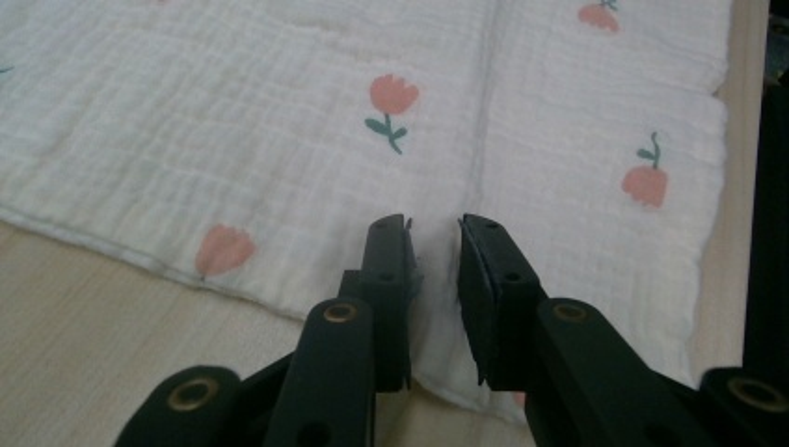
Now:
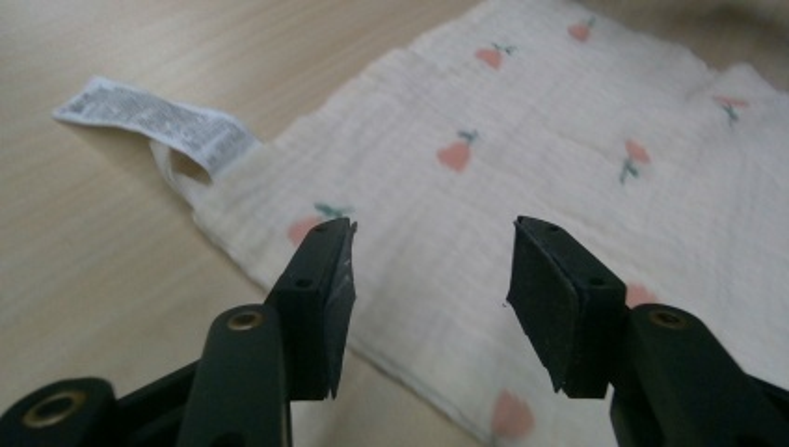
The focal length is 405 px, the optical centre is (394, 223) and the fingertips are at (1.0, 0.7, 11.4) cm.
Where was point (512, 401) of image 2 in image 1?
[226, 232]
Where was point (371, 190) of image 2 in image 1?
[42, 44]
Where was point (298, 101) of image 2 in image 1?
out of view
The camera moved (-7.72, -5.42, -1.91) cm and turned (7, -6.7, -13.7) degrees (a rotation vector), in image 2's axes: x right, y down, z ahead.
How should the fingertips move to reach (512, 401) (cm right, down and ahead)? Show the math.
Match in image 1: (226, 232)
Lens distortion: small
Without the rotation = (226, 232) rotated by (-7, 6.7, 13.7) degrees = (275, 247)
Shift in x = 275 - 512 = -237 px
Pixels from centre = 275 - 394 = -119 px
Depth = (focal length * move right - pixels from centre * move ahead) / shift = (405 * (-7.72) - (-119) * (-1.91)) / (-237) = (-3126.6 - 227.29) / (-237) = -3353.89 / (-237) = 14.2 cm
Right of the camera = (x - centre x) * depth / focal length = (512 - 394) * 14.2 / 405 = 4.1 cm
Down from the camera = (y - centre y) * depth / focal length = (401 - 223) * 14.2 / 405 = 6.2 cm
Offset = (right, down, depth) - fingertips = (4.1, 6.2, 14.2) - (1.0, 0.7, 11.4) = (3.1, 5.5, 2.8) cm
If I closed now, would that point be between the fingertips? no
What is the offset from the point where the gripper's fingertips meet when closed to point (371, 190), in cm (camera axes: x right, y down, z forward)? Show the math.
Match in image 1: (42, 44)
Lens distortion: small
Without the rotation = (42, 44) rotated by (-7, 6.7, 13.7) degrees = (171, 50)
Shift in x = 171 - 371 = -200 px
Pixels from centre = 171 - 394 = -223 px
Depth = (focal length * move right - pixels from centre * move ahead) / shift = (405 * (-7.72) - (-223) * (-1.91)) / (-200) = (-3126.6 - 425.93) / (-200) = -3552.53 / (-200) = 17.8 cm
Right of the camera = (x - centre x) * depth / focal length = (371 - 394) * 17.8 / 405 = -1.0 cm
Down from the camera = (y - centre y) * depth / focal length = (190 - 223) * 17.8 / 405 = -1.5 cm
Offset = (right, down, depth) - fingertips = (-1.0, -1.5, 17.8) - (1.0, 0.7, 11.4) = (-2.0, -2.2, 6.4) cm
If I closed now, would that point be between the fingertips? no
